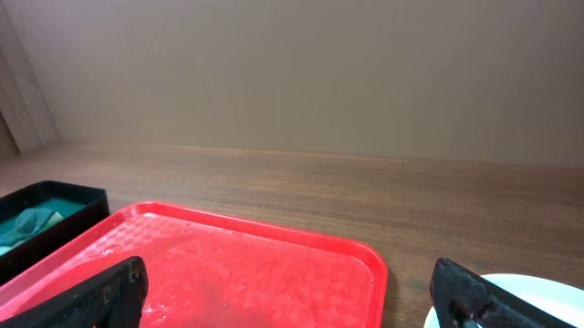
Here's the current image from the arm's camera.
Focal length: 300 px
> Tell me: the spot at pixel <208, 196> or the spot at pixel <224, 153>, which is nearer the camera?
spot at pixel <208, 196>
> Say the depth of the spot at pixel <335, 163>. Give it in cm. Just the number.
60.5
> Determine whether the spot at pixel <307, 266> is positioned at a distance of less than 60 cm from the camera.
Yes.
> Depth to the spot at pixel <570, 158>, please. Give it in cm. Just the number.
51.6
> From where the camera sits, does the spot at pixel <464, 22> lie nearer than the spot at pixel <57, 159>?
Yes.
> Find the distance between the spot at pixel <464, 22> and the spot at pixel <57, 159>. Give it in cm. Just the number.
94.6
